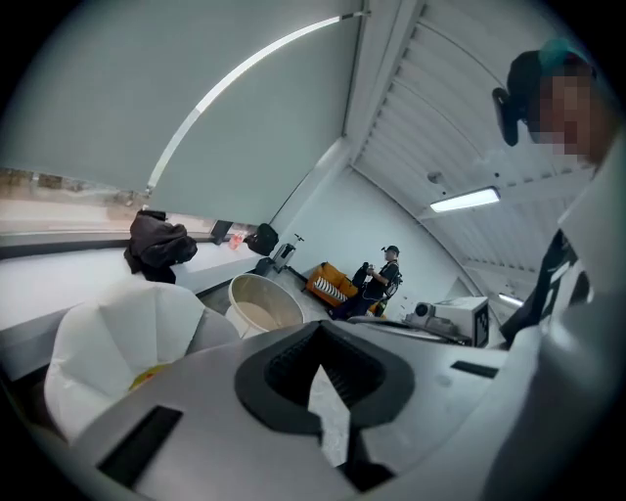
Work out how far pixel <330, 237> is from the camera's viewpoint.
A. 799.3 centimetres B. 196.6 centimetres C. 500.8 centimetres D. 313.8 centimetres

D

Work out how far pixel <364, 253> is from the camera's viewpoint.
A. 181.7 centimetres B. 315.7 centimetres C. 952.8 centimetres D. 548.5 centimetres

B

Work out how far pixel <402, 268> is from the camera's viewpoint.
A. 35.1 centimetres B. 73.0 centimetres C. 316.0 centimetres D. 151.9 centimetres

C

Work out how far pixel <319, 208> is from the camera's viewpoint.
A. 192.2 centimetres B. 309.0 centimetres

B

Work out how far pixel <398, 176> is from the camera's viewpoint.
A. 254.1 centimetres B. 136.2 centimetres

A

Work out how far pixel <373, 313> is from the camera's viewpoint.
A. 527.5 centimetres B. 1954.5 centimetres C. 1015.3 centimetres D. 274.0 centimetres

D

